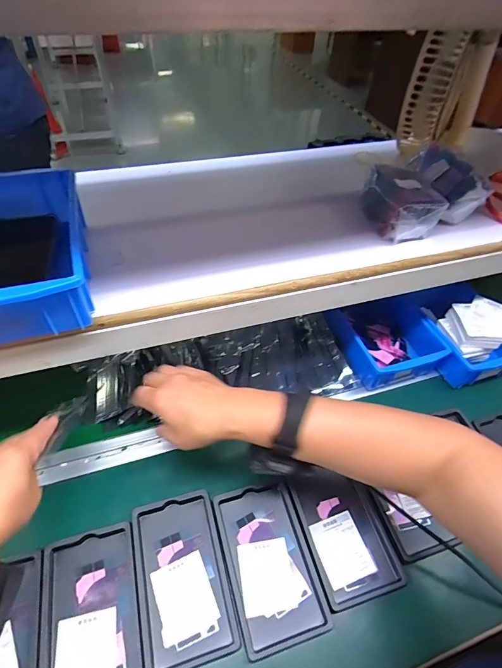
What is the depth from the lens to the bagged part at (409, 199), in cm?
48.0
